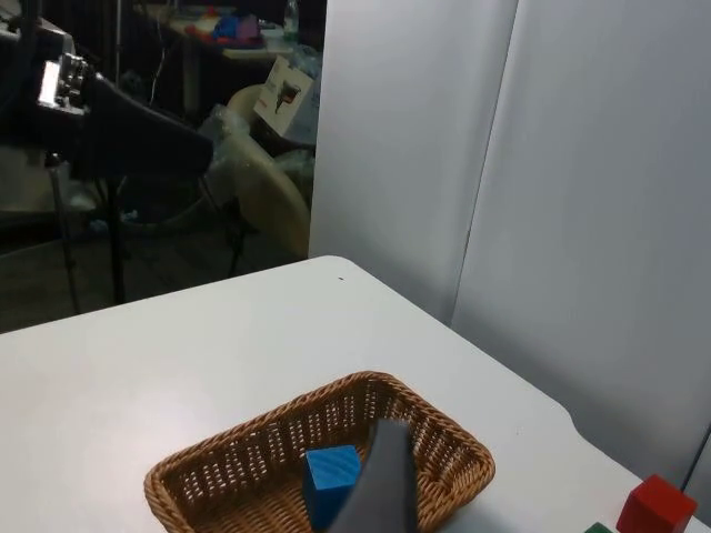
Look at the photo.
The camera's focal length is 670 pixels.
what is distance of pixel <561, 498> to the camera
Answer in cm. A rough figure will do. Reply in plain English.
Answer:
Pixel <561, 498> lies at roughly 72 centimetres from the camera.
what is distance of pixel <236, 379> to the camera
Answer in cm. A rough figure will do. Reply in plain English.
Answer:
Pixel <236, 379> lies at roughly 84 centimetres from the camera.
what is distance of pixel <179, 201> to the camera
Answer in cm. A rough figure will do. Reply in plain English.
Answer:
Pixel <179, 201> lies at roughly 303 centimetres from the camera.
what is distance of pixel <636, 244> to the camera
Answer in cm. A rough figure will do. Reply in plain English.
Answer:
Pixel <636, 244> lies at roughly 79 centimetres from the camera.
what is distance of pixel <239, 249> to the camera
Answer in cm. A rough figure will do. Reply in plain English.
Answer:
Pixel <239, 249> lies at roughly 257 centimetres from the camera.
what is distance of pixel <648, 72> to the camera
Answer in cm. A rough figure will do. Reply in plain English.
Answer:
Pixel <648, 72> lies at roughly 74 centimetres from the camera.
